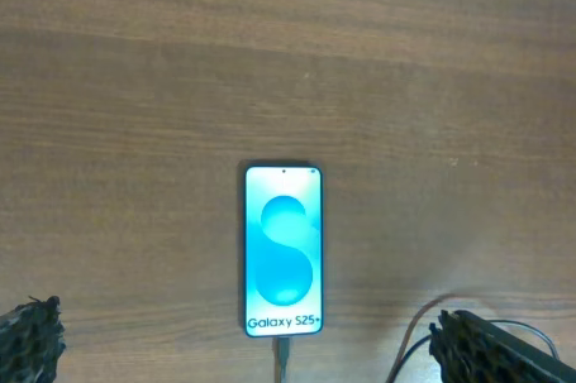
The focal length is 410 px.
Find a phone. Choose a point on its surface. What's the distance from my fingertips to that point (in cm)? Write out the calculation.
Where the fingertips would meet: at (252, 329), depth ≈ 9.5 cm
Phone: at (282, 187), depth ≈ 38.8 cm
Forward = object depth - fingertip depth = 38.8 - 9.5 = 29.3 cm
Right of the fingertips ≈ 2.6 cm
Down from the fingertips ≈ -3.0 cm
Straight-line distance = √(forward² + right² + down²) = √(29.3² + 2.6² + (-3.0)²) = 29.6 cm
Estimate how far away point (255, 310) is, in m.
0.378
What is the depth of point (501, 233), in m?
0.447
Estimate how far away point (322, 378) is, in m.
0.397
